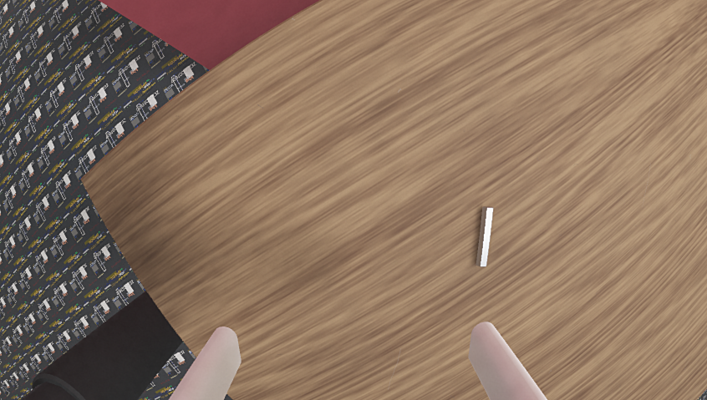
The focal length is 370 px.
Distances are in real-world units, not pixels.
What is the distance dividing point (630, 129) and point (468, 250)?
16.9 centimetres

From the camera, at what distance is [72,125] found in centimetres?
108.4

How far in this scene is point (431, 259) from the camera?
0.236 m

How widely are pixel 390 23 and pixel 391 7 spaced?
12mm

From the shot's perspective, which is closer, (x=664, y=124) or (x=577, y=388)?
(x=664, y=124)

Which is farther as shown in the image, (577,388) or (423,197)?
(577,388)

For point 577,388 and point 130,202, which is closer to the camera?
point 130,202

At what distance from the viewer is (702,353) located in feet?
0.880

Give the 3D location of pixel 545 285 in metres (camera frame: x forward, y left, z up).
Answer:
(0.243, -0.142, -0.063)

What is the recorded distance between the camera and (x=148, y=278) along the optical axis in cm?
23.0

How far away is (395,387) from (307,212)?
0.145m

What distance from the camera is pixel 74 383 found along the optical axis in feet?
0.745

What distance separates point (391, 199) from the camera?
0.230 meters

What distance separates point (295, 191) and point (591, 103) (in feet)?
0.731

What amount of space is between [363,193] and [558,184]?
0.459 ft

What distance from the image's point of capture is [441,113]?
0.738 feet

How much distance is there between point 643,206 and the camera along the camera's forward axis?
0.786 ft

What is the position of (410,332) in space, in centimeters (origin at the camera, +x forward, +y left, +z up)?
(24.2, -4.0, -9.2)

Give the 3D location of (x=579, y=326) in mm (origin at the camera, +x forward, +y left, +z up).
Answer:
(249, -185, -104)

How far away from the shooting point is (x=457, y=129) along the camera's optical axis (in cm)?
22.6

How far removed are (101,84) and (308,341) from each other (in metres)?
1.318
